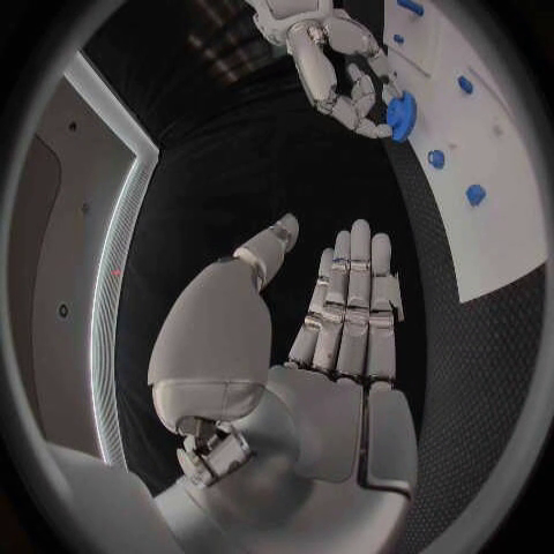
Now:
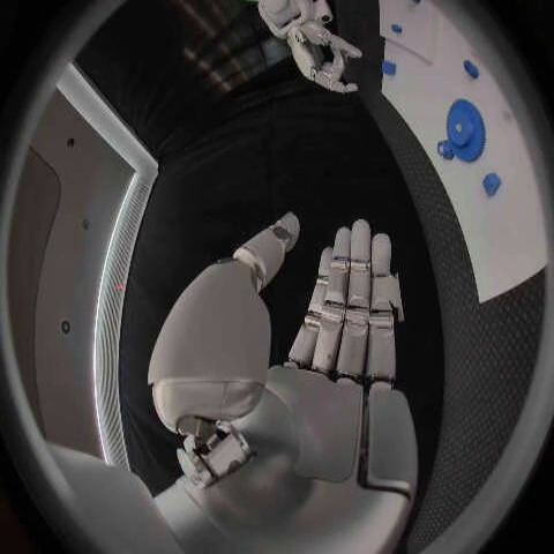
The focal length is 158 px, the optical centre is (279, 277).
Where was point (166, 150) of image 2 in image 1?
[167, 138]
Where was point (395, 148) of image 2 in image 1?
[391, 152]
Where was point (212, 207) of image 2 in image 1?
[213, 197]
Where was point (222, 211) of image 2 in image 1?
[222, 202]
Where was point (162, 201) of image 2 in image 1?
[162, 188]
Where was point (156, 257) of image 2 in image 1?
[155, 244]
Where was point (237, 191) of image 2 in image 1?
[237, 182]
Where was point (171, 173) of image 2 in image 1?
[171, 161]
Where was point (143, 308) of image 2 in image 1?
[141, 294]
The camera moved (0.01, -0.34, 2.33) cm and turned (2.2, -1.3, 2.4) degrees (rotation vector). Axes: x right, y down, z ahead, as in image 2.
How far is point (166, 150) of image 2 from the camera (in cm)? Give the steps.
Match in image 1: (167, 138)
Lens distortion: too large to triangulate
Estimated depth: about 117.7 cm
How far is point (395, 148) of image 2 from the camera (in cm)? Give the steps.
Match in image 1: (391, 152)
Lens distortion: too large to triangulate
Estimated depth: about 25.1 cm
